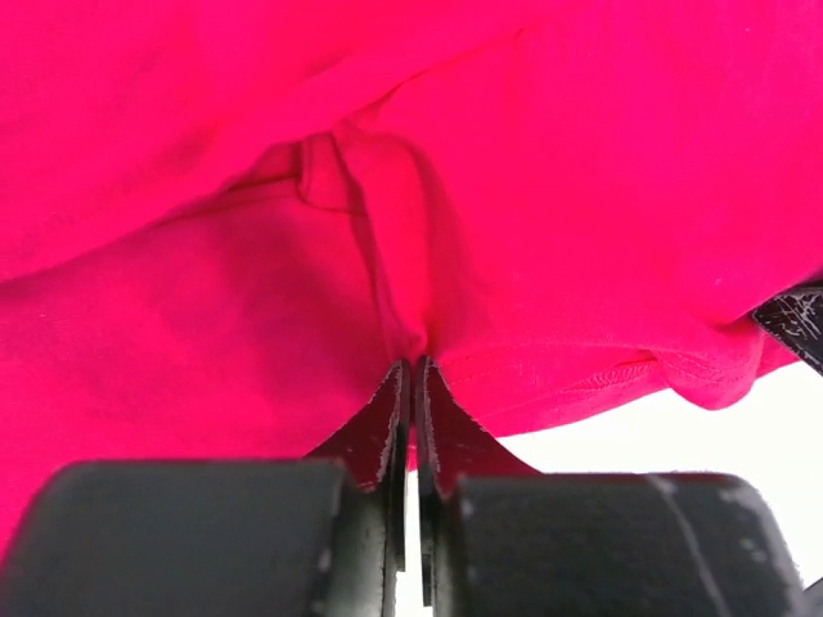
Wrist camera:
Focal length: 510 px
Q: Determine how far the end effector tips are from the pink cloth at column 266, row 199.
A: 6.3 centimeters
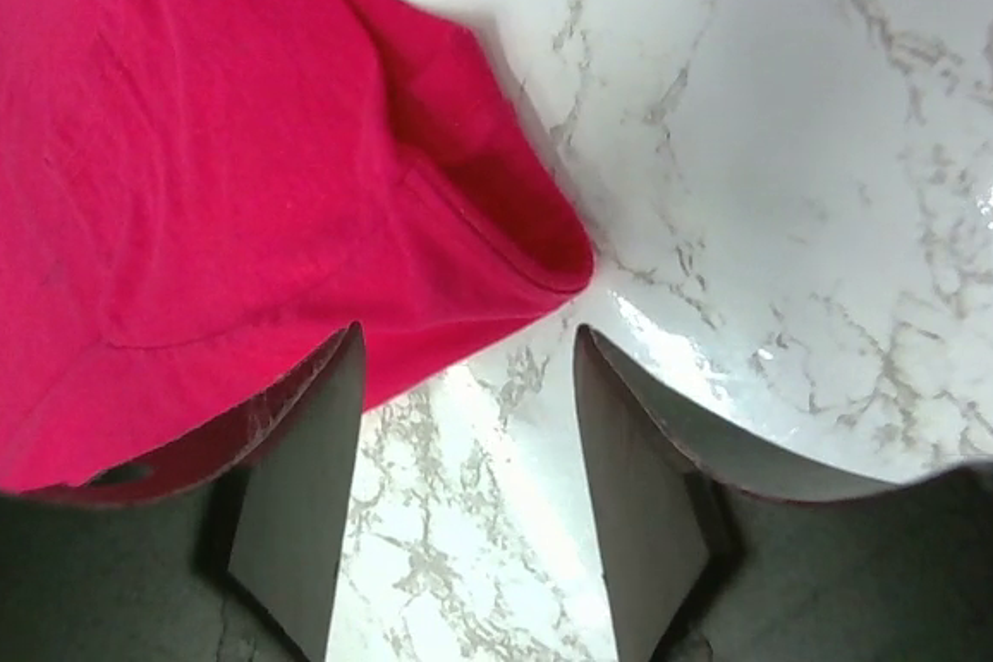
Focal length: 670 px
Q: Determine how far the end effector tips are from the red t-shirt at column 213, row 153.
A: 15.7 centimeters
